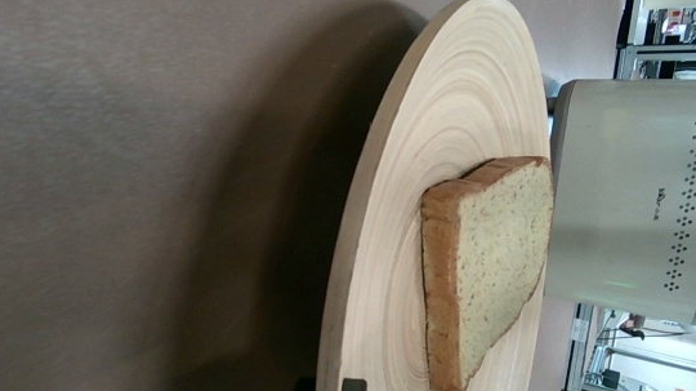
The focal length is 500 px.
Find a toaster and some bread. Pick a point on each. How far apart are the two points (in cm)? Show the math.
Toaster: pixel (647, 195), depth ≈ 46.9 cm
Bread: pixel (486, 266), depth ≈ 23.9 cm
Offset in the image plane ≈ 21.8 cm
Depth offset = 46.9 - 23.9 = 23.0 cm
Total distance = √(offset in the image plane² + depth offset²) = √(21.8² + 23.0²) = 31.7 cm
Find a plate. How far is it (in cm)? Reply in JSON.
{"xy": [396, 248], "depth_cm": 19.0}
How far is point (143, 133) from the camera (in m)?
0.119
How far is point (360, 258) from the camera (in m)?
0.140
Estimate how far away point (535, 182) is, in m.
0.274
